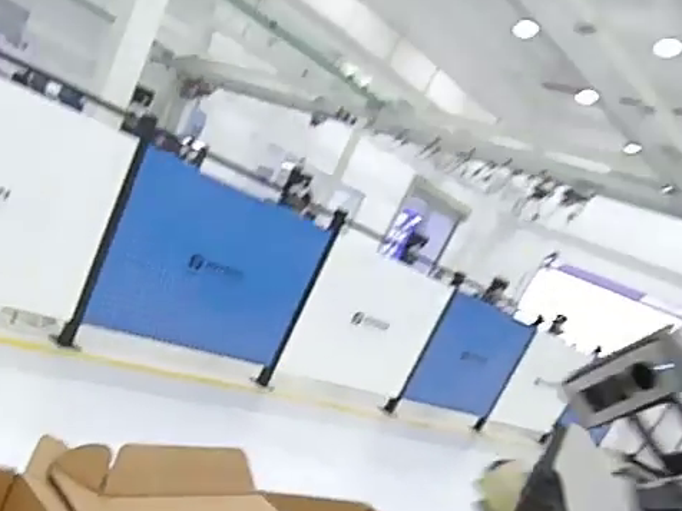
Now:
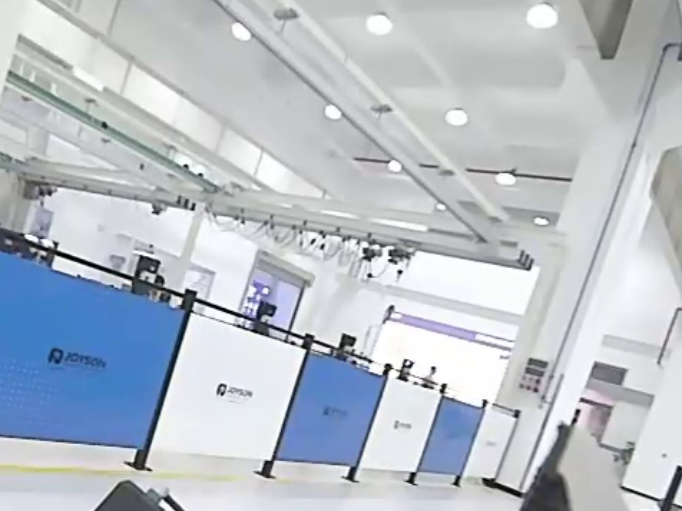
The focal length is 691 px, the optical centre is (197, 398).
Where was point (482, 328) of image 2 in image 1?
[653, 290]
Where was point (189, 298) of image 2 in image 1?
[339, 218]
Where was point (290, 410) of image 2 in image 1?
[425, 349]
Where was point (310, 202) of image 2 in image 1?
[480, 128]
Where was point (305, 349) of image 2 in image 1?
[452, 288]
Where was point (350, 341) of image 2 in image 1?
[501, 285]
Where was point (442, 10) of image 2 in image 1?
out of view
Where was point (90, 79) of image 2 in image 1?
out of view
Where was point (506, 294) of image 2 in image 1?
out of view
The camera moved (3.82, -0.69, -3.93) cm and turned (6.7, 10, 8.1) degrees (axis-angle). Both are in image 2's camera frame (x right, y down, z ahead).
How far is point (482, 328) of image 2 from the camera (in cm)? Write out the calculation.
Match in image 1: (653, 290)
Lens distortion: too large to triangulate
Depth ≈ 730.5 cm
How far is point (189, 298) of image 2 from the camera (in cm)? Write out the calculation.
Match in image 1: (339, 218)
Lens distortion: small
With the camera's turn undone = (339, 218) rotated by (-6.7, -10, -8.1) degrees = (195, 295)
Shift in x = 195 − 189 = 6 px, too small to triangulate
Depth ≈ 423.6 cm
